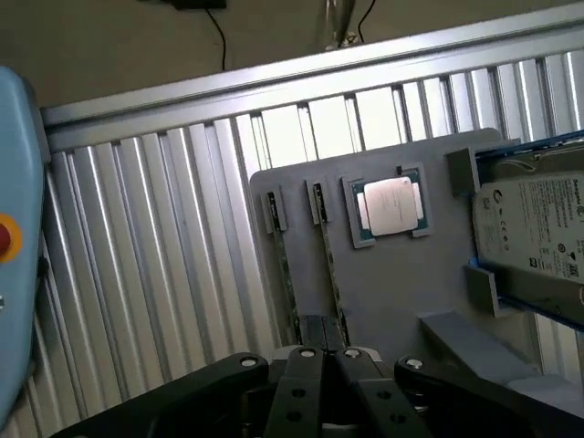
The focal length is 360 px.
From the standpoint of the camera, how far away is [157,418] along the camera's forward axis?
7.7 cm

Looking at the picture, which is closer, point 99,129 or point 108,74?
point 99,129

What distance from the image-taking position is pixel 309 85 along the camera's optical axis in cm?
29.7

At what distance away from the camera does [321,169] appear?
0.959ft

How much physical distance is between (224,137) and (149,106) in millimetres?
69

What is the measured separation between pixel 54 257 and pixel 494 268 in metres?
0.36

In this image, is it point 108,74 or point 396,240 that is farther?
point 108,74

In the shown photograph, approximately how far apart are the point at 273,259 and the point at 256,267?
0.054 feet

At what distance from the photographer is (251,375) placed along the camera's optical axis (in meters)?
0.10

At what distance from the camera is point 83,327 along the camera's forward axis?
0.31 meters

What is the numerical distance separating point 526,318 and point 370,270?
141 mm

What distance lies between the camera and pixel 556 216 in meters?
0.20

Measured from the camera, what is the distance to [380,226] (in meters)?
0.28

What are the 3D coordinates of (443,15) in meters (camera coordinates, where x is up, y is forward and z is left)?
(0.637, 1.086, -0.464)

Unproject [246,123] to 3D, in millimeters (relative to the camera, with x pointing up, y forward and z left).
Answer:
(83, 299, 37)

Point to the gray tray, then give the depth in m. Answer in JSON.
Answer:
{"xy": [401, 292], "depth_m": 0.296}

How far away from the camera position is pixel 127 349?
1.016ft
